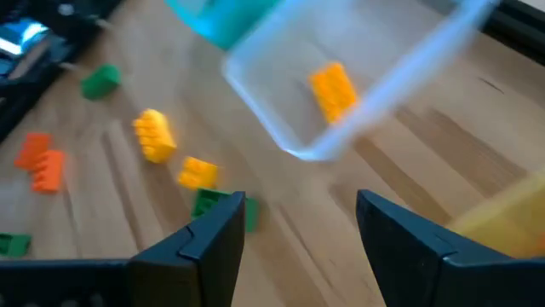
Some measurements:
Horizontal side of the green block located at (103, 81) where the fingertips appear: right
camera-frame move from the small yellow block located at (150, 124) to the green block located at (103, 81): 11.4 cm to the left, 7.7 cm up and 8.4 cm forward
